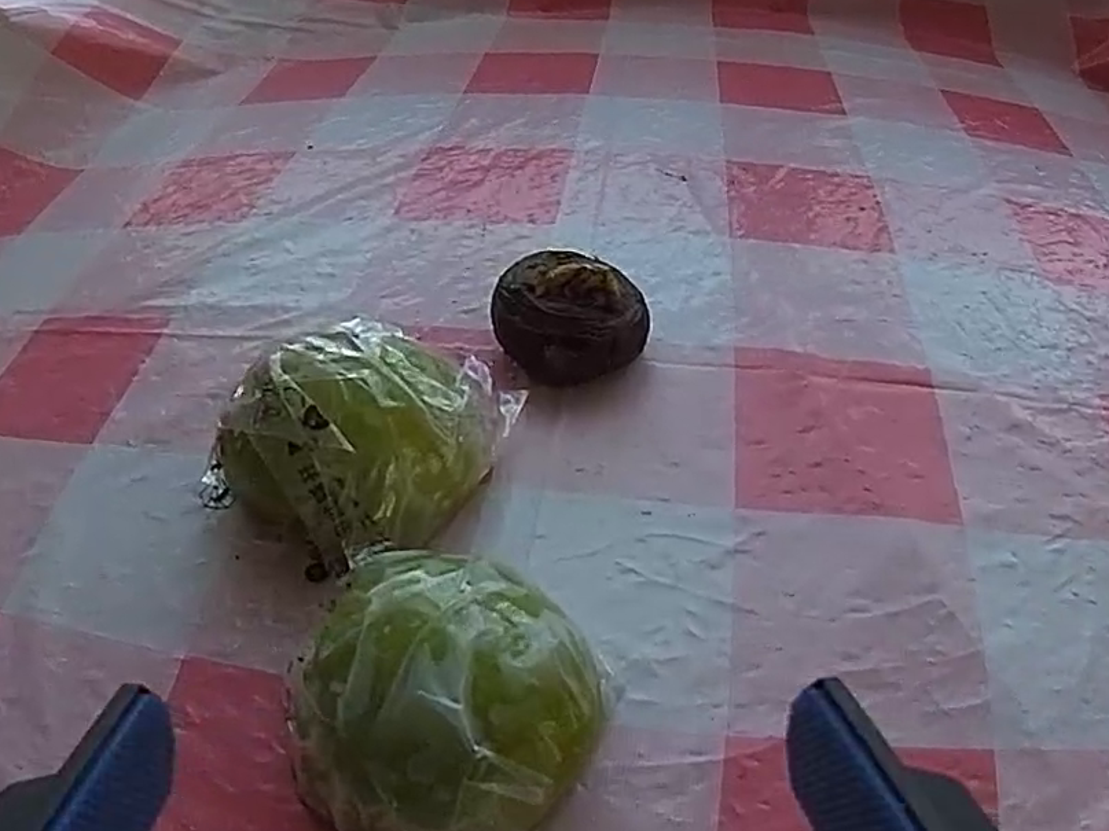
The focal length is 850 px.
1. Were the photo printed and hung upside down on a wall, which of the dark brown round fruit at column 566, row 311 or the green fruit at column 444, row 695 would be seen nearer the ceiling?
The green fruit.
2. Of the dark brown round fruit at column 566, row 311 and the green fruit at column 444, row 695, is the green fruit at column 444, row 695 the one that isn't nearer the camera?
No.
